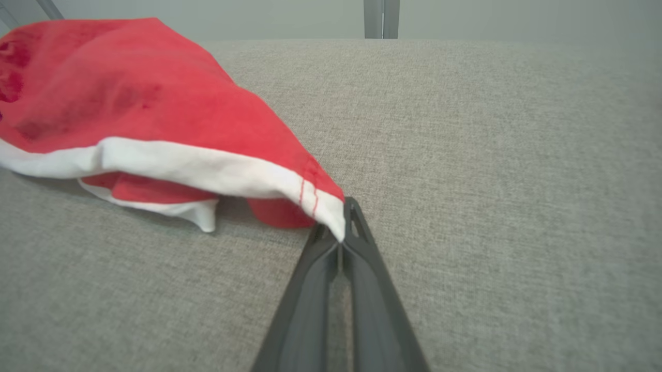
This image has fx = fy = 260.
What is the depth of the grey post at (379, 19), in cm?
50.5
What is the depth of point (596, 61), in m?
0.170
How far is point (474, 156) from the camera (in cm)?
12.0
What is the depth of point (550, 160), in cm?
11.3
